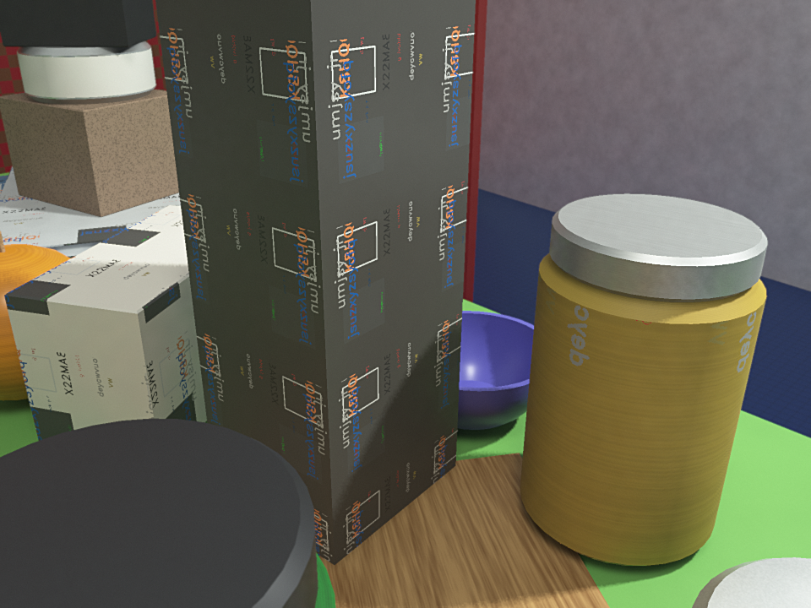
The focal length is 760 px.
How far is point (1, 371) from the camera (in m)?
0.35
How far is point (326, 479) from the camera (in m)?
0.27
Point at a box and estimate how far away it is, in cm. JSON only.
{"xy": [91, 152], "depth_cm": 49.0}
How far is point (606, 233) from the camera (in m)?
0.25
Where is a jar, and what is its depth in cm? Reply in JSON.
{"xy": [639, 373], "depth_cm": 24.4}
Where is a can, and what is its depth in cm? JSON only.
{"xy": [87, 73], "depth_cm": 48.7}
